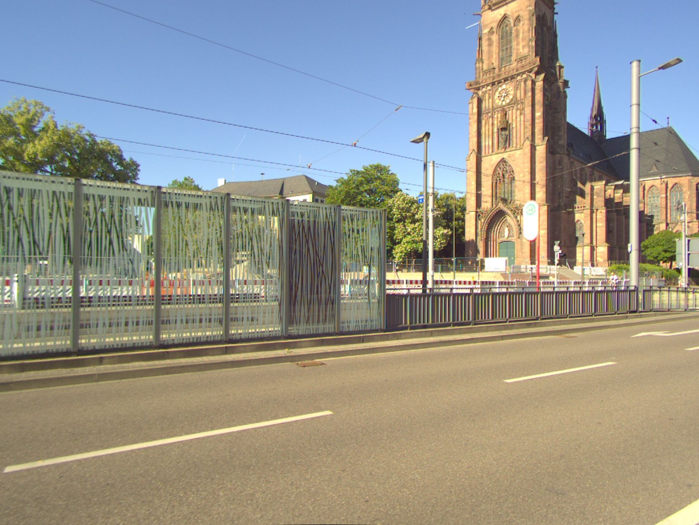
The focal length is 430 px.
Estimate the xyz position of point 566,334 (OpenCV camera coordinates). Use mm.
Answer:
(5564, 1778, 11343)

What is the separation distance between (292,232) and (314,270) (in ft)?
2.96

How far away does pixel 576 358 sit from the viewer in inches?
311

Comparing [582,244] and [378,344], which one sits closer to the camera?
[378,344]

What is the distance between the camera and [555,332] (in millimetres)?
11970

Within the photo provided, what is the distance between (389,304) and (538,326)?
485 cm

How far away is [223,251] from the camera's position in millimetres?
7802

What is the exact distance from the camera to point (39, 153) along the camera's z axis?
45011 mm

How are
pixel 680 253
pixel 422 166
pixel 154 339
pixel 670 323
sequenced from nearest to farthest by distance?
pixel 154 339
pixel 422 166
pixel 670 323
pixel 680 253

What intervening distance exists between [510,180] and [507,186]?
1033 mm

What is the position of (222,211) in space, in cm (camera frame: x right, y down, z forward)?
(-235, -89, 780)

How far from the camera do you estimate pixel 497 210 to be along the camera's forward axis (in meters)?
72.4

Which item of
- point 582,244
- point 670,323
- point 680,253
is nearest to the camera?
point 670,323

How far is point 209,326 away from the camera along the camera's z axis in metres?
7.59

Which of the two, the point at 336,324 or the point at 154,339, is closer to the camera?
the point at 154,339

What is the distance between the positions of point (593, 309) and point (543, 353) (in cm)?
817

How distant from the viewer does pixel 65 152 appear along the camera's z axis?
165ft

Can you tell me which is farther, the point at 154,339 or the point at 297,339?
the point at 297,339

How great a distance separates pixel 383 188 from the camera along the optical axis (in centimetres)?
6902

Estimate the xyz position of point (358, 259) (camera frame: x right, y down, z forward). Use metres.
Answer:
(0.18, -0.06, 9.35)

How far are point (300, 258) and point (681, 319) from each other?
44.9 ft

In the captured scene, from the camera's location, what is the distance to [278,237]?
333 inches

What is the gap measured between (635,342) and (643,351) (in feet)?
4.31
